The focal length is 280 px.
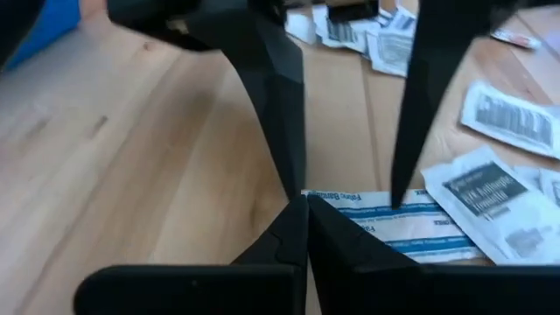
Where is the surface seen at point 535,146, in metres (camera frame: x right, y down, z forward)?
(0.141, -0.008, 0.156)

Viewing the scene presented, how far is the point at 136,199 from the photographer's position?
0.378 ft

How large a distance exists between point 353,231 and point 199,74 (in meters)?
0.141

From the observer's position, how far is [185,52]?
0.616 ft

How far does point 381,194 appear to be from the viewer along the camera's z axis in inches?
5.01

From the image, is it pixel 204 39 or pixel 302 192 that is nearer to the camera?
pixel 204 39

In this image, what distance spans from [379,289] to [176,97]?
0.146 m

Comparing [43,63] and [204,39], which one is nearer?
[204,39]

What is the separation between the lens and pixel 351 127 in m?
0.156

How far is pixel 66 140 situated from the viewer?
13.1cm

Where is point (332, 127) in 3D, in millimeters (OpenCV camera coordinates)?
(28, -18, 154)

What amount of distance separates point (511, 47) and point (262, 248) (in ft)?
0.947

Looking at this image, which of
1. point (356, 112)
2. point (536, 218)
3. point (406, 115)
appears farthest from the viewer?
point (356, 112)

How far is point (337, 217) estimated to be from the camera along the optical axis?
84 mm

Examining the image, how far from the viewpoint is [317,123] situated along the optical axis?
0.155 meters

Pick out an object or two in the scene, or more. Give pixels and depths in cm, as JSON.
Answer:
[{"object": "blue-striped bandage packet", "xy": [385, 223], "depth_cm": 11.7}]

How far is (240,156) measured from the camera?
0.135 m

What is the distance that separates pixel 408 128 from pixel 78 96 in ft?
0.537
